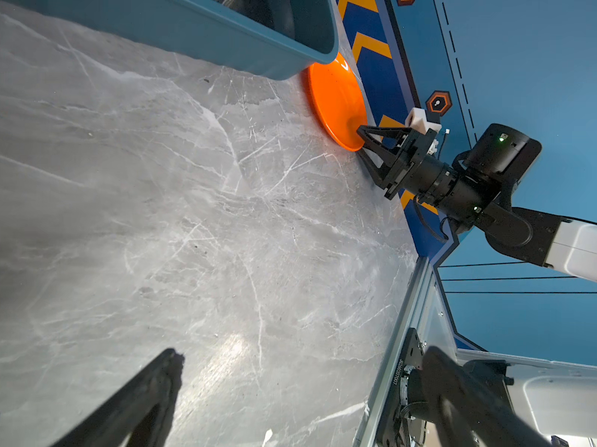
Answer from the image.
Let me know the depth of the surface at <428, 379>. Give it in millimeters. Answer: 94 mm.
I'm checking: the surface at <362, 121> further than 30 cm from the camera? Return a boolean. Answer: True
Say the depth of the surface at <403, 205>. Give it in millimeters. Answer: 609 mm.
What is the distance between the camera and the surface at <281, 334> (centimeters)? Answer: 24.4 cm.
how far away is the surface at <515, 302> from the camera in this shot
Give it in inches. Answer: 22.2 in.
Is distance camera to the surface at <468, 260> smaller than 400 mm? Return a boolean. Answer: False
